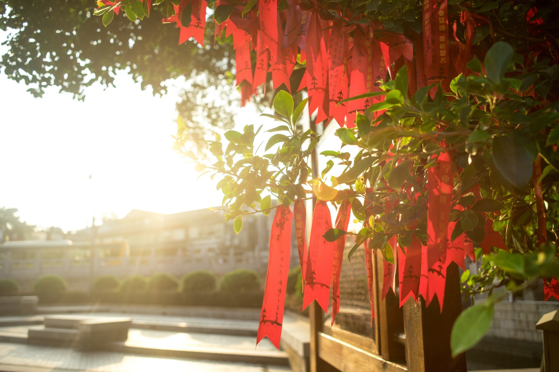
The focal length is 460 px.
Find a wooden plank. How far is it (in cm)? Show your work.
Pixel: (389, 319)
Endpoints: (379, 252), (394, 360)
Apparent span = √((394 - 379)² + (360 - 252)²) = 109 px
True span ≈ 35.8 cm
Depth = focal length · true span / apparent span = 460 · 35.8 / 109 = 151.1 cm
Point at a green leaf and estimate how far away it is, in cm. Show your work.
Pixel: (513, 159)
Endpoints: (504, 135), (524, 189)
Apparent span = √((524 - 504)² + (189 - 135)²) = 58 px
True span ≈ 8.6 cm
Depth = focal length · true span / apparent span = 460 · 8.6 / 58 = 68.2 cm
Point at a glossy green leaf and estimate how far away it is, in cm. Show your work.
Pixel: (470, 328)
Endpoints: (452, 356), (490, 305)
Apparent span = √((490 - 452)² + (356 - 305)²) = 64 px
True span ≈ 7.7 cm
Depth = focal length · true span / apparent span = 460 · 7.7 / 64 = 55.3 cm
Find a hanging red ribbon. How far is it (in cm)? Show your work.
Pixel: (276, 278)
Endpoints: (271, 342), (284, 207)
Apparent span = √((284 - 271)² + (342 - 207)²) = 136 px
True span ≈ 30.2 cm
Depth = focal length · true span / apparent span = 460 · 30.2 / 136 = 102.1 cm
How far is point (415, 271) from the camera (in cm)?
93.8
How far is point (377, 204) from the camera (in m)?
0.925
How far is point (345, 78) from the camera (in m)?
1.155
